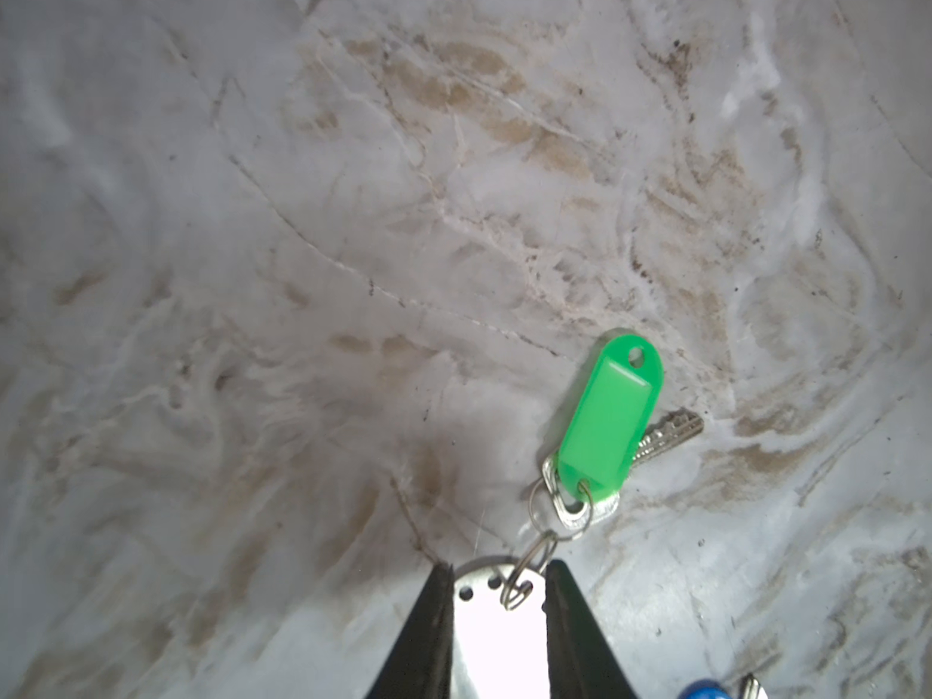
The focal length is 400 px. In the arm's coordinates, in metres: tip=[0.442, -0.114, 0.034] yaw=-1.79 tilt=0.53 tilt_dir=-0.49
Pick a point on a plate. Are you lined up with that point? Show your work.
Plate: pixel (499, 640)
Where the gripper would land: (479, 550)
Error right in the image ≈ 0.007 m
Error up in the image ≈ -0.025 m
Image right, in the arm's axes = (cos(yaw), sin(yaw)) = (cos(-1.79), sin(-1.79)) = (-0.217, -0.976)
Image up, in the arm's axes = (-sin(yaw), cos(yaw)) = (0.976, -0.217)
Move = error right × image right + error up × image up = 0.007 × (-0.217, -0.976) + (-0.025) × (0.976, -0.217) = (-0.026, -0.001) m
Goal = tip + move = (0.442, -0.114) + (-0.026, -0.001) = (0.416, -0.115) m
Length of the move = √((-0.026)² + (-0.001)²) = 0.026 m
Lined up (within 0.02 m)? 0.026 ≥ 0.02, so no
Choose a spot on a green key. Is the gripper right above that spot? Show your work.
Green key: pixel (608, 417)
Where the gripper would land: (479, 550)
Error right in the image ≈ 0.038 m
Error up in the image ≈ 0.036 m
Image right, in the arm's axes = (cos(yaw), sin(yaw)) = (cos(-1.79), sin(-1.79)) = (-0.217, -0.976)
Image up, in the arm's axes = (-sin(yaw), cos(yaw)) = (0.976, -0.217)
Move = error right × image right + error up × image up = 0.038 × (-0.217, -0.976) + 0.036 × (0.976, -0.217) = (0.027, -0.045) m
Goal = tip + move = (0.442, -0.114) + (0.027, -0.045) = (0.469, -0.159) m
Length of the move = √(0.027² + (-0.045)²) = 0.052 m
Lined up (within 0.02 m)? 0.052 ≥ 0.02, so no
